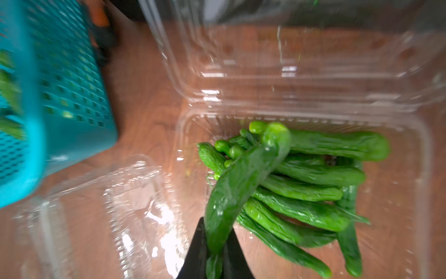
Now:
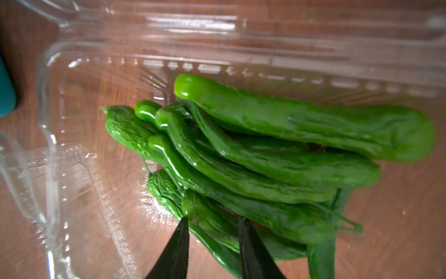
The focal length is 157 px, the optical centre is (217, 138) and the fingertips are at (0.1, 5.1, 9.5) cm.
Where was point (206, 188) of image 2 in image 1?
[261, 194]
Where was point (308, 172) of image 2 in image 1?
[325, 175]
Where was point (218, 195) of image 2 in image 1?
[269, 198]
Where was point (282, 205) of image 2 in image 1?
[312, 203]
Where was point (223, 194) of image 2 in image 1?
[273, 198]
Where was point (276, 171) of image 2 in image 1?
[306, 176]
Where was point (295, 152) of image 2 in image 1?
[315, 164]
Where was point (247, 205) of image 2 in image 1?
[289, 204]
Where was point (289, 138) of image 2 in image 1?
[312, 153]
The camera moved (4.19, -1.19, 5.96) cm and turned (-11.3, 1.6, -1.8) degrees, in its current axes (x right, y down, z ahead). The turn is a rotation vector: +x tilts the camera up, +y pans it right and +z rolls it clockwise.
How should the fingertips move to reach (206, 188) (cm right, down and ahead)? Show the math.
Match in image 1: (261, 194)
Lens distortion: small
Corrected for the turn = (261, 194) rotated by (11.3, -1.6, 1.8) degrees = (253, 162)
Parallax in x = 253 - 206 = 47 px
Pixels from centre = 253 - 217 = 36 px
Depth = (focal length * move right - pixels from centre * move ahead) / parallax = (157 * 4.19 - 36 * 5.96) / 47 = (657.83 - 214.56) / 47 = 443.27 / 47 = 9.4 cm
Right of the camera ≈ -0.6 cm
Down from the camera ≈ 2.8 cm
From the fingertips = (right, down, depth) - fingertips = (-0.6, 2.8, 9.4) - (0.1, 5.1, 9.5) = (-0.7, -2.3, -0.1) cm
Would the fingertips close on that exact spot? no
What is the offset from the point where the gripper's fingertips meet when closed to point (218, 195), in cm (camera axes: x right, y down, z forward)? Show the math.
Match in image 1: (269, 198)
Lens distortion: small
Corrected for the turn = (269, 198) rotated by (11.3, -1.6, 1.8) degrees = (260, 166)
Parallax in x = 260 - 218 = 42 px
Pixels from centre = 260 - 217 = 43 px
Depth = (focal length * move right - pixels from centre * move ahead) / parallax = (157 * 4.19 - 43 * 5.96) / 42 = (657.83 - 256.28) / 42 = 401.55 / 42 = 9.6 cm
Right of the camera ≈ 0.1 cm
Down from the camera ≈ 3.3 cm
From the fingertips = (right, down, depth) - fingertips = (0.1, 3.3, 9.6) - (0.1, 5.1, 9.5) = (0.0, -1.8, 0.1) cm
Would the fingertips close on that exact spot? maybe
